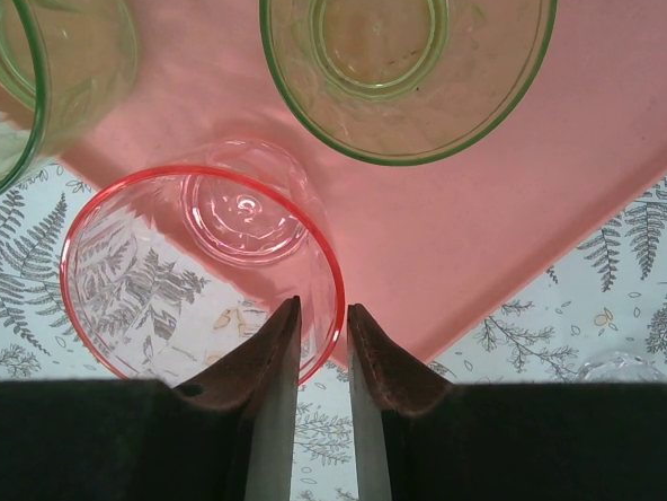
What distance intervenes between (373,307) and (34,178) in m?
0.179

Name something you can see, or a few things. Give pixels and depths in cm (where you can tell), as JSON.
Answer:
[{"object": "tray", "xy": [474, 244], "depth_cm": 22.3}, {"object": "pink glass", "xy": [242, 217]}]

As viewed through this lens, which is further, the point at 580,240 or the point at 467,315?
the point at 467,315

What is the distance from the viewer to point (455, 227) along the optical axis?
8.61 inches

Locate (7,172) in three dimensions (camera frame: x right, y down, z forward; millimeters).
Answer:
(-85, -20, 114)

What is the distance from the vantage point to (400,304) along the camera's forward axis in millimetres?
237

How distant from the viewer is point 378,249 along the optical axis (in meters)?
0.223

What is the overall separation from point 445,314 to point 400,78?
0.407 ft

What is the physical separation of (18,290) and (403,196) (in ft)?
0.687

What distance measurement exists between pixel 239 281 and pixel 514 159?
0.477 feet

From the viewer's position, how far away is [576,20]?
7.09 inches

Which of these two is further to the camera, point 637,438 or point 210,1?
point 210,1

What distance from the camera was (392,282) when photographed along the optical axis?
9.12 inches

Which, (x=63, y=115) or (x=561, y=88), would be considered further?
(x=561, y=88)

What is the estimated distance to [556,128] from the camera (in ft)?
0.651

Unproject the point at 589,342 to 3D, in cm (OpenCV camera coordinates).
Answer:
(14.8, 5.3, 25.5)

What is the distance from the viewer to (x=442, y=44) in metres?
0.181

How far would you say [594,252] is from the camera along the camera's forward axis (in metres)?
0.229
